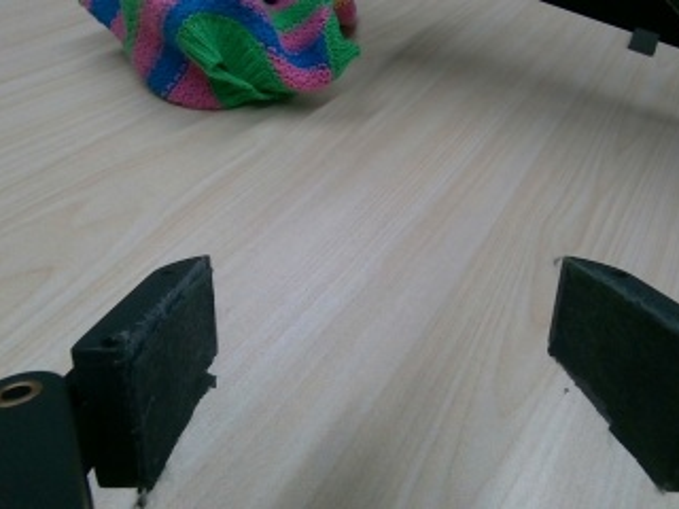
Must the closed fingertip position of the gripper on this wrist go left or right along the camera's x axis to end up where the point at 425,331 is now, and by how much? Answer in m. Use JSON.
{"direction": "right", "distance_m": 0.022}

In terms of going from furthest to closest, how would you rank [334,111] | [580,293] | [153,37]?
[334,111] > [153,37] > [580,293]

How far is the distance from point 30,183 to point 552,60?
1.141 feet

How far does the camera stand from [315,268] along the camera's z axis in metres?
0.19

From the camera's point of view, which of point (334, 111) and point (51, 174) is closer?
point (51, 174)

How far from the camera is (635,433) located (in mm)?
74

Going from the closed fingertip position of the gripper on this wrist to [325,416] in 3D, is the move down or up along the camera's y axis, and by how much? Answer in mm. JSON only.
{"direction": "down", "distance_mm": 48}

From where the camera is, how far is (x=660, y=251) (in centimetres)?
22.2

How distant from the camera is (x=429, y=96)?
0.953ft

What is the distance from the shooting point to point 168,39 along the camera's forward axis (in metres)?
0.23

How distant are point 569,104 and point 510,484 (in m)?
0.25

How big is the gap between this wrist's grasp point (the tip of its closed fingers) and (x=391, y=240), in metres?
0.10

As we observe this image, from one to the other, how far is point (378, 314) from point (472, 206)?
0.273 ft

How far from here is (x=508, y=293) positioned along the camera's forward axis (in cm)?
19.6

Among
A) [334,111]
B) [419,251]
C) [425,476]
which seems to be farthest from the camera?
[334,111]

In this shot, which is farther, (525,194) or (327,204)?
(525,194)

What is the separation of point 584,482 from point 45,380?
0.518 feet

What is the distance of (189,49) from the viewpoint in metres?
0.23

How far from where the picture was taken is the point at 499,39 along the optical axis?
14.03 inches

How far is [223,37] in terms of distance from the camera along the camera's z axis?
0.23m

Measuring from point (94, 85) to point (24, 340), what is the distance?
0.534 feet

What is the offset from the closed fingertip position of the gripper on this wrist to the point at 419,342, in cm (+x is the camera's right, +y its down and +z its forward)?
(1.9, 2.7, 6.3)

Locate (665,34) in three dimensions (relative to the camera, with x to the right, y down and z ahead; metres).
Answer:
(0.293, -0.197, 0.407)

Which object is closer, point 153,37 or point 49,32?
point 153,37

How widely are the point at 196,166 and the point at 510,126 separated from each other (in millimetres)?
185

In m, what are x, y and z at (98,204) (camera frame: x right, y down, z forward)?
(-0.106, -0.022, 0.203)

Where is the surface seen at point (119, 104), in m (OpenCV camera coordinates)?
(-0.120, -0.082, 0.250)
